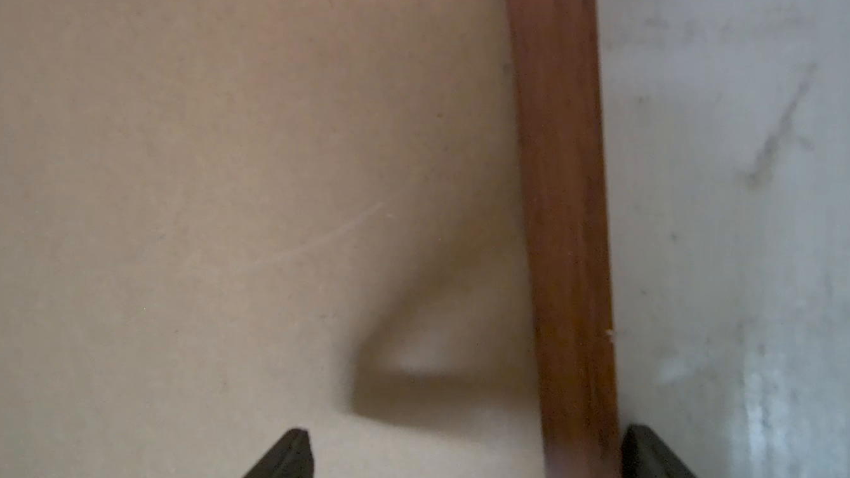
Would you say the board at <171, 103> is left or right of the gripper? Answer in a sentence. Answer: The board at <171, 103> is positioned to the gripper's left.
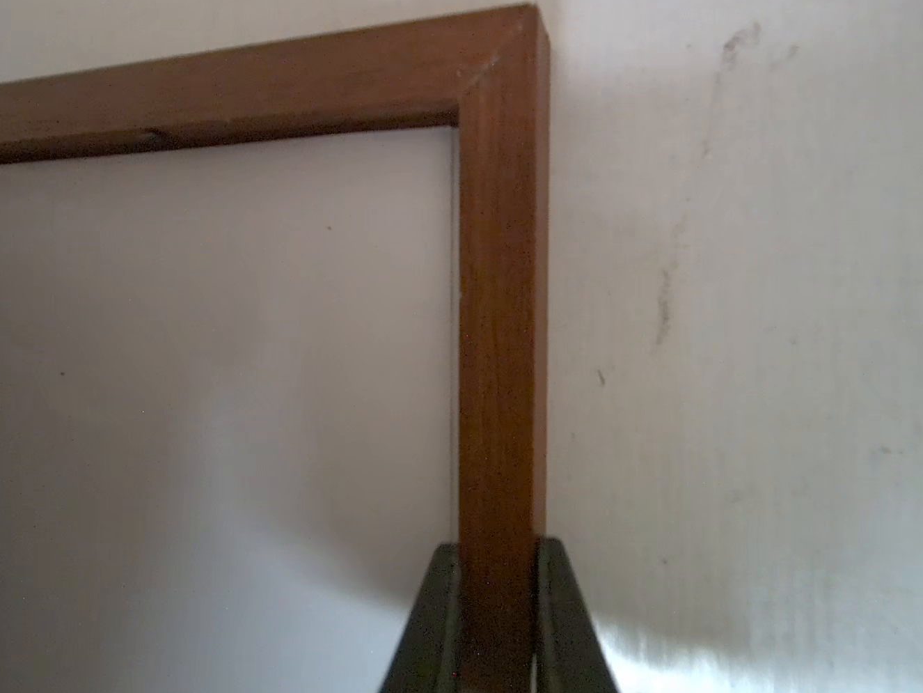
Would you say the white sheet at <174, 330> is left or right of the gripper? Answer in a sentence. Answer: The white sheet at <174, 330> is positioned to the gripper's left.
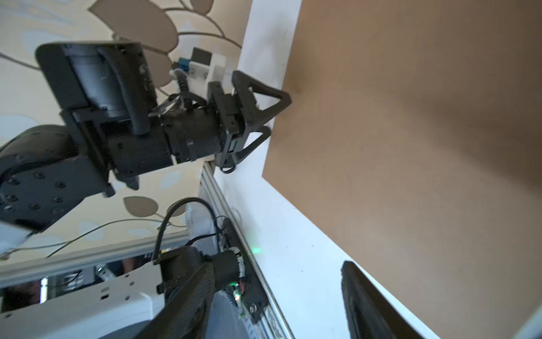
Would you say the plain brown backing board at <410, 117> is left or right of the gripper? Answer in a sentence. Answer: The plain brown backing board at <410, 117> is positioned to the gripper's right.
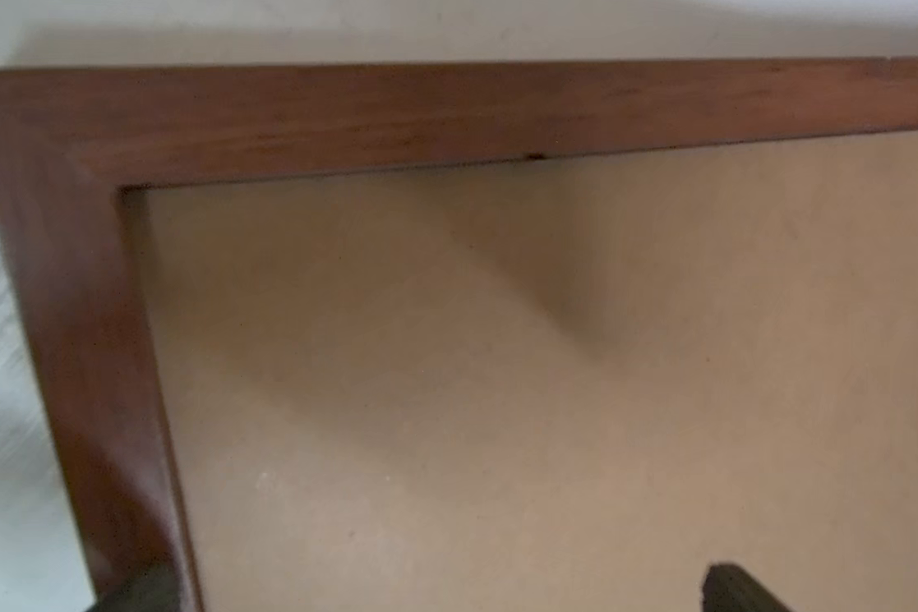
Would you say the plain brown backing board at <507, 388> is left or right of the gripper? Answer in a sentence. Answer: The plain brown backing board at <507, 388> is positioned to the gripper's right.
